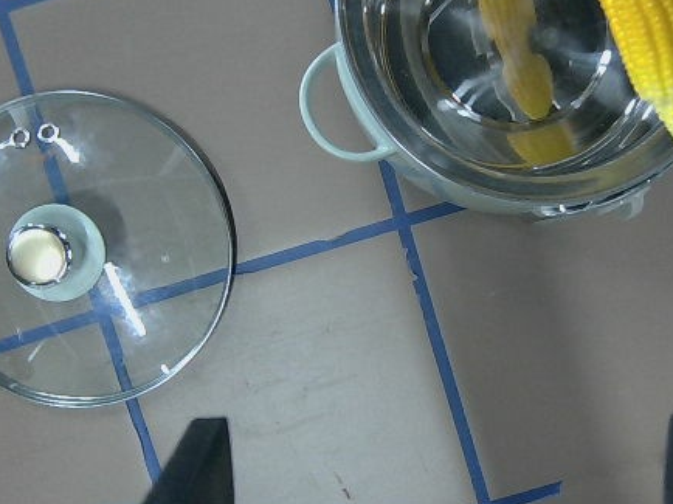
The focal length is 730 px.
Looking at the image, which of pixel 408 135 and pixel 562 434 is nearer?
pixel 408 135

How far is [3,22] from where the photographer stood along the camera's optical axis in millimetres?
554

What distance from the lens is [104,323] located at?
57.0cm

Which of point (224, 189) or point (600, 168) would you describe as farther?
point (224, 189)

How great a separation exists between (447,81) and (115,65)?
0.806 feet

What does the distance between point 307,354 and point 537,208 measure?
0.736ft

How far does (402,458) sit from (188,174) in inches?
10.77

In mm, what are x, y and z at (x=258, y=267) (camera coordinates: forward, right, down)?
(560, -59, 12)

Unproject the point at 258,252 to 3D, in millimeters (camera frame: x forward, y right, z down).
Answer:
(559, -59, 0)

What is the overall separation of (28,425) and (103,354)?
0.08 meters

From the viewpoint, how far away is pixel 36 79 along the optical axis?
1.828 feet

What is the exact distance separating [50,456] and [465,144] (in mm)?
397

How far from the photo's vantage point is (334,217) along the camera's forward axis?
0.55 meters

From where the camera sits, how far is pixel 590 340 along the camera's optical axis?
21.65 inches

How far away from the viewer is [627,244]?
0.54m

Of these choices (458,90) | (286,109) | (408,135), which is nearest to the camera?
(408,135)

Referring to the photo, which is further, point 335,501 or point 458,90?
point 335,501

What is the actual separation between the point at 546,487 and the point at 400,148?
315mm

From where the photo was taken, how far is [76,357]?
22.57 inches

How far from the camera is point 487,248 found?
1.799 ft

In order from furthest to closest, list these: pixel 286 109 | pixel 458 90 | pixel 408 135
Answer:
pixel 286 109 → pixel 458 90 → pixel 408 135

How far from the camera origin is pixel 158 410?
0.57 meters

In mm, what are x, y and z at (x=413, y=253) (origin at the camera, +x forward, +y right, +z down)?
(552, 59, 1)
